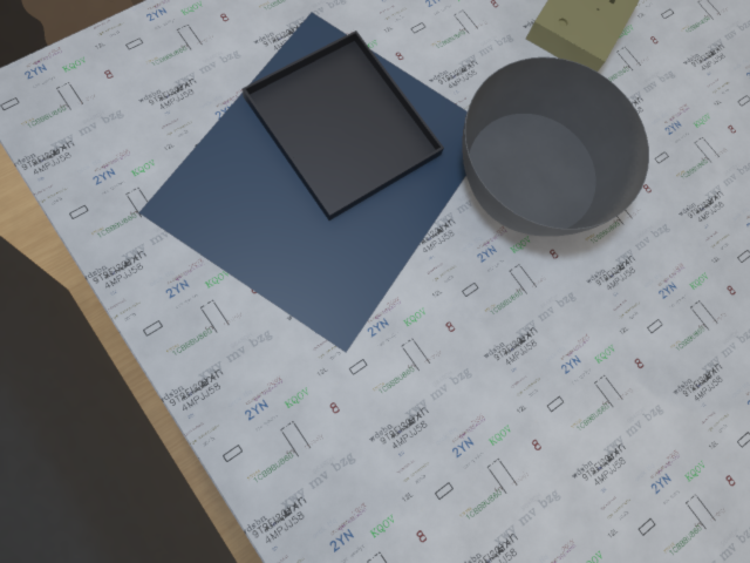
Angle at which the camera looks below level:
72°
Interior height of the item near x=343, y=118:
0.018 meters
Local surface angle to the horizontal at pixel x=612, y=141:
72°
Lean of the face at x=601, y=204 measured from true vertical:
21°
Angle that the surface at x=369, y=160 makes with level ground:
0°
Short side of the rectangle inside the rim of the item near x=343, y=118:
0.177 meters
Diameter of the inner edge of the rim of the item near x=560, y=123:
0.235 meters
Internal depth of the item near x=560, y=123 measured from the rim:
0.092 meters
